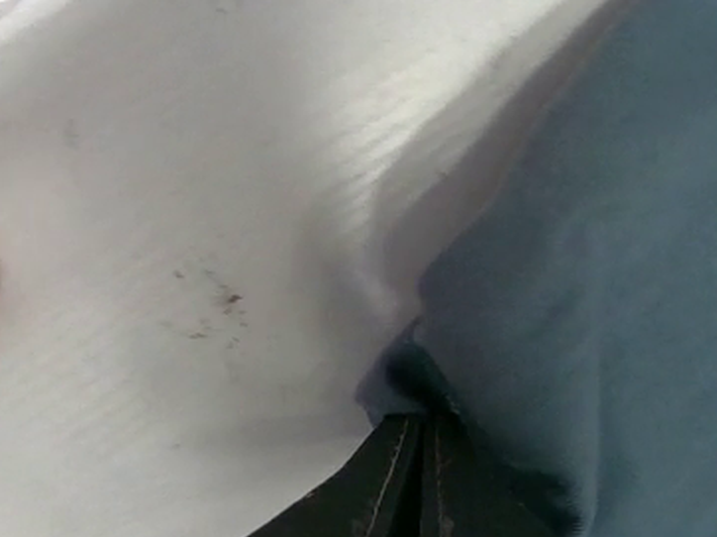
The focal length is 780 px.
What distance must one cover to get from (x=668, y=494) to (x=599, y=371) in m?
0.044

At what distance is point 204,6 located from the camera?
0.114 m

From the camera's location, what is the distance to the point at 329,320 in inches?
5.40

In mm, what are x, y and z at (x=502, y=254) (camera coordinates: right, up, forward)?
(26, 2, 137)

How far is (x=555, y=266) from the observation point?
0.138 m

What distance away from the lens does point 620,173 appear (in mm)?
134

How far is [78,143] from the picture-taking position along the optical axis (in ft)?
0.389

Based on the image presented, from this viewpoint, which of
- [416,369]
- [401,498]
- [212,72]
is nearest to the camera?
[401,498]

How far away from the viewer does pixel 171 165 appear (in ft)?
0.400

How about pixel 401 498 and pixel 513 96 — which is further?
pixel 513 96

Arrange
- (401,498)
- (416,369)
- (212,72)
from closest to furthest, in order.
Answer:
1. (401,498)
2. (212,72)
3. (416,369)

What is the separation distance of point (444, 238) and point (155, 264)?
4.8 cm

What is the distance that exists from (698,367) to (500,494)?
8.4 cm

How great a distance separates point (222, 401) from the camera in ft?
0.459

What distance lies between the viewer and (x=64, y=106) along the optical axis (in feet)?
0.381

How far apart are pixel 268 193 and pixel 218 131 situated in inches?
0.47

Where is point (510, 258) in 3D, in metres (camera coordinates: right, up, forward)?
(0.027, 0.002, 0.137)

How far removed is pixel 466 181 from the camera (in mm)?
131

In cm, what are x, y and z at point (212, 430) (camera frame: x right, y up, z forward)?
(-2.6, -2.9, 14.2)

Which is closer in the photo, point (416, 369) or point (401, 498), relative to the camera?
point (401, 498)

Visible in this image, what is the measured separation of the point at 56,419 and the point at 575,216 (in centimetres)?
9.6

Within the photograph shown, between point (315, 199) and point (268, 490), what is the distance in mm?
59
